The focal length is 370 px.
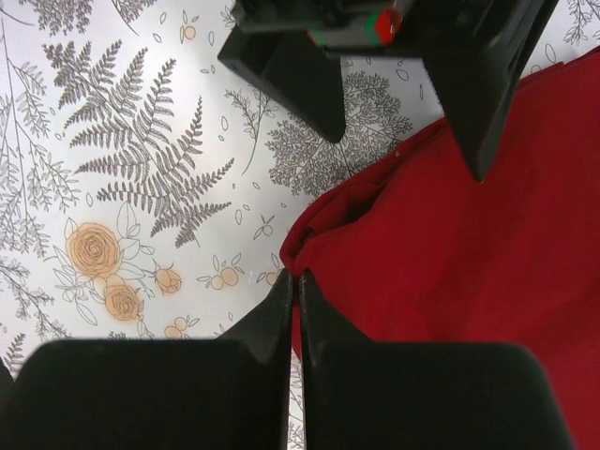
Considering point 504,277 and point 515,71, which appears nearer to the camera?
point 515,71

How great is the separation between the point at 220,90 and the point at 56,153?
123 millimetres

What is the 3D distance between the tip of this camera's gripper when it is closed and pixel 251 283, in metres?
0.104

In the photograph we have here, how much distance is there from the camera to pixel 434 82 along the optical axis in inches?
4.33

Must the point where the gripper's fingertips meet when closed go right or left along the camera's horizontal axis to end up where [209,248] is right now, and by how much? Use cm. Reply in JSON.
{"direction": "left", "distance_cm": 5.9}

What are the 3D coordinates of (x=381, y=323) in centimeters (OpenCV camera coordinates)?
(4.5, 5.2, 20.3)

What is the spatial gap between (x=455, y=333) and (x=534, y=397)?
19.9 centimetres

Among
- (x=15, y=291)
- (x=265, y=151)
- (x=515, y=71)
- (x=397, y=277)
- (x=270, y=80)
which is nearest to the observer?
(x=515, y=71)

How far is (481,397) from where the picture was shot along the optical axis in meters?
0.031

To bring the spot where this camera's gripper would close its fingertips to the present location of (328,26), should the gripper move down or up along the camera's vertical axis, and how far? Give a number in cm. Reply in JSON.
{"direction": "up", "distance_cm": 8.1}

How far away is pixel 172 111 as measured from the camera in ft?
0.767

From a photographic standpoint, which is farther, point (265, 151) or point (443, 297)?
point (265, 151)

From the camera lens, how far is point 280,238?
9.43 inches

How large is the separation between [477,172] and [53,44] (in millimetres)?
266

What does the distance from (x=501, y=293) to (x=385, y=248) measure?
0.076 metres

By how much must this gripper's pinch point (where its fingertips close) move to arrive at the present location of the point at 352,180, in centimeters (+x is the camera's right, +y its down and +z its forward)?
(3.0, -4.6, 5.3)

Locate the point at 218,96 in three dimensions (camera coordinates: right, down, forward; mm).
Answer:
(-51, -83, 229)

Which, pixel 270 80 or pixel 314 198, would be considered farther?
pixel 314 198

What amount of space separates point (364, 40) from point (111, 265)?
0.743 feet

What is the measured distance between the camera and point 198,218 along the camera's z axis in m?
0.243

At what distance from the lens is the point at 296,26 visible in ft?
0.386

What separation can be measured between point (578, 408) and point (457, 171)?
0.153 meters

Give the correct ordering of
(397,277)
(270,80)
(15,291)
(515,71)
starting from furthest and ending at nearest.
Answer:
(15,291) > (397,277) > (270,80) > (515,71)

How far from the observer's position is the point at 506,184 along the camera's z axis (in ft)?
0.646

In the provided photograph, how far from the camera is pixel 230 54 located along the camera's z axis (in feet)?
0.571

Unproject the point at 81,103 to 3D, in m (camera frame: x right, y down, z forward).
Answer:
(-0.144, -0.083, 0.240)

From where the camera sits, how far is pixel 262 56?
173mm
